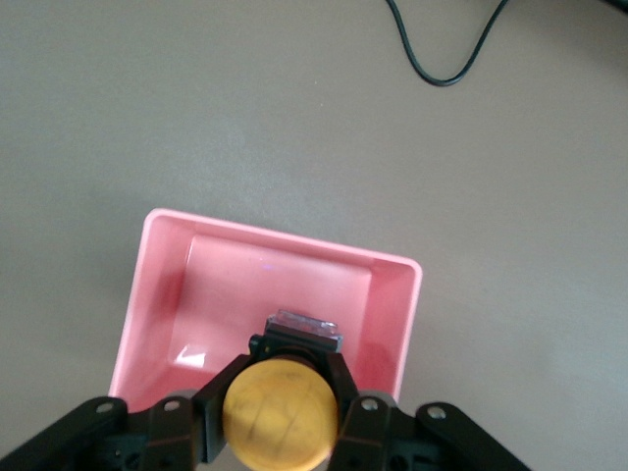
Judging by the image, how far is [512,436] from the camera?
276 millimetres

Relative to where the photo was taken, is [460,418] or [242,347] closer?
[460,418]

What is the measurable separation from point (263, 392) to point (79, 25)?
271 mm

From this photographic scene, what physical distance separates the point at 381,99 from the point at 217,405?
227mm

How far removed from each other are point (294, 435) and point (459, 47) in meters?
0.279

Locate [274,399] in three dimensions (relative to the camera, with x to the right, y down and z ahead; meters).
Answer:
(-0.014, 0.053, 0.124)

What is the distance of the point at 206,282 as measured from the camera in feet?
0.837

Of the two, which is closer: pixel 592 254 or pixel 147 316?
pixel 147 316

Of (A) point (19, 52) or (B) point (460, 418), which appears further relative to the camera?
(A) point (19, 52)

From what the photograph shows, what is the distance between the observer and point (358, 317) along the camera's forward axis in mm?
265

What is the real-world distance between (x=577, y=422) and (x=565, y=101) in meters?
0.241

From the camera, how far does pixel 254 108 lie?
262 mm

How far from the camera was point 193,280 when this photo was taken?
10.01 inches

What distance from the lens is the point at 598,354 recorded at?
283 millimetres

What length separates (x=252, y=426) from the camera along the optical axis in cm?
12.1

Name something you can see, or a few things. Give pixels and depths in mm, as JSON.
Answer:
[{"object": "pink box", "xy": [285, 285], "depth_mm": 260}, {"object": "yellow button", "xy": [279, 411], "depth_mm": 123}]

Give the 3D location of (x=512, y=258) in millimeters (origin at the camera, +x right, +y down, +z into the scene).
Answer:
(144, 16, 278)

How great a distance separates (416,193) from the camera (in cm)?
27.2
